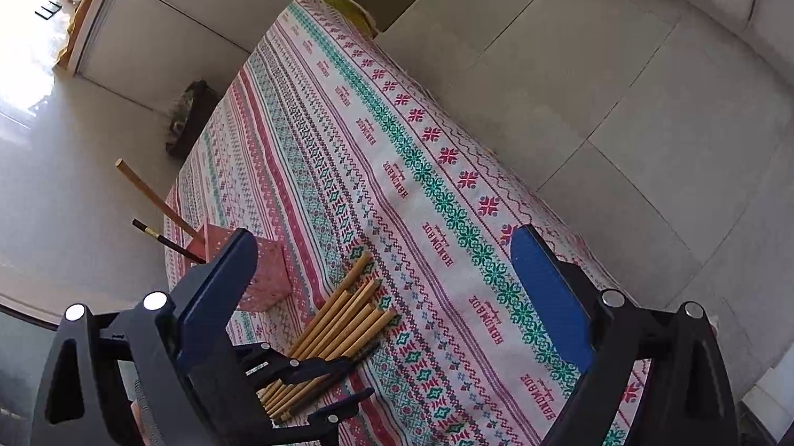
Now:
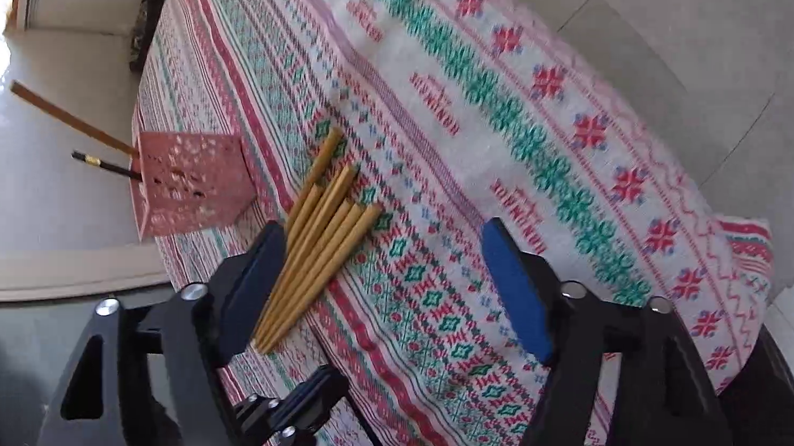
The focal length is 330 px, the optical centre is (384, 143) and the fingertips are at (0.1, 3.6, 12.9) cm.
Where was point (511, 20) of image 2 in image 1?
[493, 191]
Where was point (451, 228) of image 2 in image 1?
[441, 326]
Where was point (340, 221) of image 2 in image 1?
[363, 318]
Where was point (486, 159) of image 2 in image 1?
[467, 282]
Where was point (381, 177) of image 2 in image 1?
[396, 290]
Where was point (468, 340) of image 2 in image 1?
[447, 404]
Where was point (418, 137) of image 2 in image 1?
[424, 265]
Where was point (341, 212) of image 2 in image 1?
[363, 312]
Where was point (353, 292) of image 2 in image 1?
[364, 370]
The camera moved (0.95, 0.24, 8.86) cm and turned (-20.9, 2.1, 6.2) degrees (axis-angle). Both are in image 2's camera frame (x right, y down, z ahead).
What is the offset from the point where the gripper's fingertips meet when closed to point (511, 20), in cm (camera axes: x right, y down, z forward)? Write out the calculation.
In image 1: (493, 191)
Lens distortion: too large to triangulate
Depth by eye ~ 14.2 cm
Right of the camera ~ 6.1 cm
Down from the camera ~ -5.9 cm
From the fingertips = (right, down, depth) - fingertips = (6.1, -5.9, 14.2) - (0.1, 3.6, 12.9) = (6.0, -9.5, 1.3) cm
Would closing now pinch that exact spot? no
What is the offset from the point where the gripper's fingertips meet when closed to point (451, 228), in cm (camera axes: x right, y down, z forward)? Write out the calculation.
In image 1: (441, 326)
Lens distortion: too large to triangulate
Depth by eye ~ 16.0 cm
Right of the camera ~ 3.4 cm
Down from the camera ~ 4.3 cm
From the fingertips = (right, down, depth) - fingertips = (3.4, 4.3, 16.0) - (0.1, 3.6, 12.9) = (3.3, 0.7, 3.1) cm
Would closing now pinch that exact spot? no
